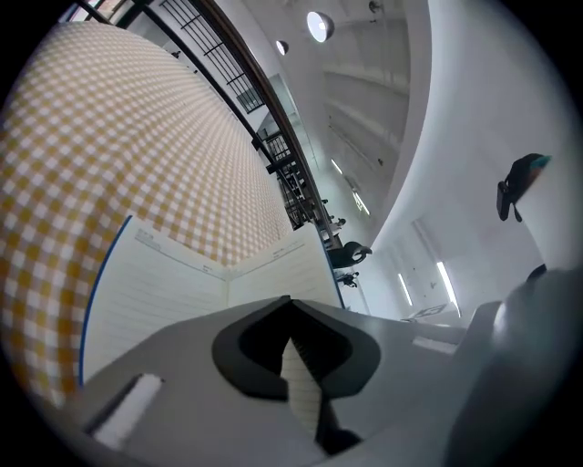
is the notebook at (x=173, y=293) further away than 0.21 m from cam nope
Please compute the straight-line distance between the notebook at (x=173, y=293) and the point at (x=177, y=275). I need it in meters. approximately 0.02 m
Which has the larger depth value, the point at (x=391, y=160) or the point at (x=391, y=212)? the point at (x=391, y=160)
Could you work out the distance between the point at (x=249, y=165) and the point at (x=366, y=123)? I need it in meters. approximately 5.12 m
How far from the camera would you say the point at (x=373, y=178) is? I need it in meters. approximately 4.66 m
